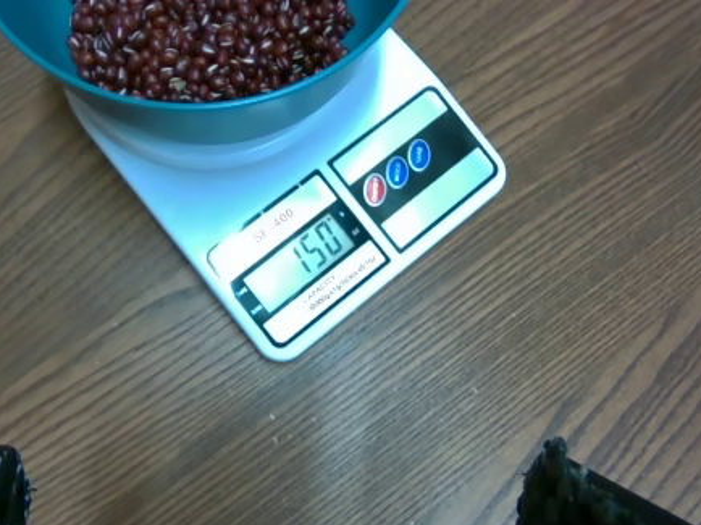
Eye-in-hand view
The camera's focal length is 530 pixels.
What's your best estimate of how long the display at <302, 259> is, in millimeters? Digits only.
51
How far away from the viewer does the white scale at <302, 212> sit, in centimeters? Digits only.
24.6
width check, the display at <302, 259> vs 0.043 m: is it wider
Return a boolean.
False
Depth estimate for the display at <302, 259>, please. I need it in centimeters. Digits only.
24.5
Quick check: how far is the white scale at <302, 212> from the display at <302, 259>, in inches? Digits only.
0.9
